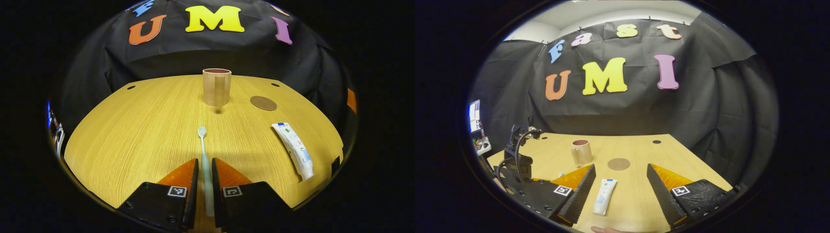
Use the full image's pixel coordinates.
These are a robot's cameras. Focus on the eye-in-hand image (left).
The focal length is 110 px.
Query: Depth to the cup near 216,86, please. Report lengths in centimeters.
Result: 21.4
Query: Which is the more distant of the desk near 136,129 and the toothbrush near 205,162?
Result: desk
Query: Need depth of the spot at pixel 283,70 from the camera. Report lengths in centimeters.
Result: 49.5
